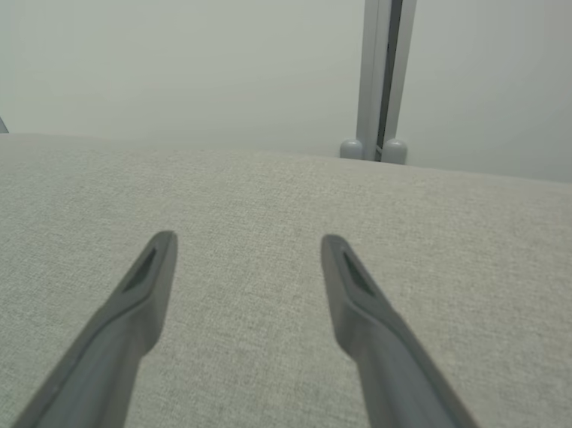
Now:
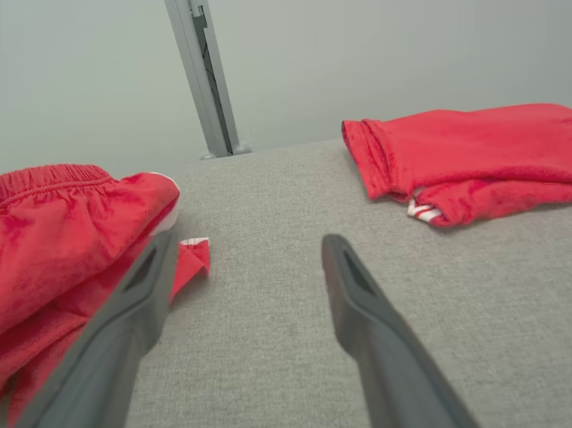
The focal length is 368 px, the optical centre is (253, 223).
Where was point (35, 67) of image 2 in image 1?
out of view
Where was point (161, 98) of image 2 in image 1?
[323, 63]
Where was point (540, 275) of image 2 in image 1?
out of view
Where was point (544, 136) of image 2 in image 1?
out of view
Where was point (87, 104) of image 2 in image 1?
[237, 52]
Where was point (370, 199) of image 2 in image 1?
out of view
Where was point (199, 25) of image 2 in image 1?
out of view
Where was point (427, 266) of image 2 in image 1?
out of view
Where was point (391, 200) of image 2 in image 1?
out of view
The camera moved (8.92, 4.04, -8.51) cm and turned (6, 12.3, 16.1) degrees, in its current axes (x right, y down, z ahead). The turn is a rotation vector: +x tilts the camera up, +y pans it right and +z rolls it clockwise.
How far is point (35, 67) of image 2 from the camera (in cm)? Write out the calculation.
Match in image 1: out of view, so can't triangulate
Depth ~ 66.0 cm
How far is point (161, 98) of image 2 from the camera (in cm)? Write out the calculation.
Match in image 1: (323, 63)
Lens distortion: small
Without the rotation = (323, 63) rotated by (-6, -12.3, -16.1) degrees = (203, 106)
Shift in x = 203 - 161 = 42 px
Pixels from centre = 203 - 253 = -50 px
Depth = (focal length * move right - pixels from centre * move ahead) / shift = (368 * 8.92 - (-50) * (-8.51)) / 42 = (3282.56 - 425.5) / 42 = 2857.06 / 42 = 68.0 cm
